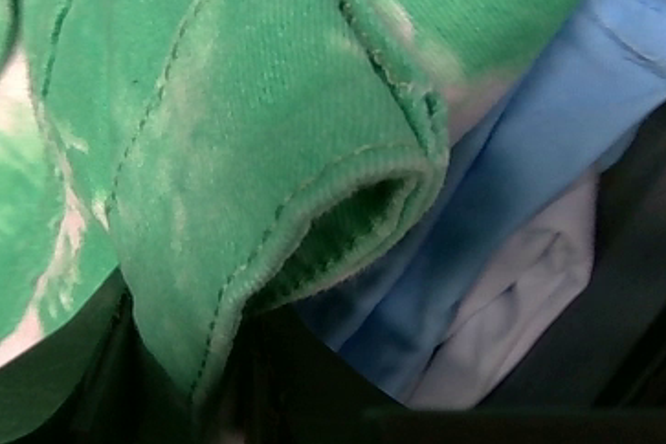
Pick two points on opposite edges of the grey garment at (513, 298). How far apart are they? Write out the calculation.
Real size ≈ 1.6 cm
Edge pixels: (483, 272), (547, 328)
Apparent size = sqrt((547 - 483)^2 + (328 - 272)^2) = 85 px
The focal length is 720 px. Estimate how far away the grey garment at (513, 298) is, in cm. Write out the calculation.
Depth = focal length * real size / apparent size = 720 * 1.6 / 85 = 13.6 cm
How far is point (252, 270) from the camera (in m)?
0.092
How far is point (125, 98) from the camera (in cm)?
11.0
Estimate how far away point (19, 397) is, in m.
0.080
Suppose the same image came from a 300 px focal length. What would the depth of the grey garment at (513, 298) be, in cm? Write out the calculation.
Depth = focal length * real size / apparent size = 300 * 1.6 / 85 = 5.6 cm
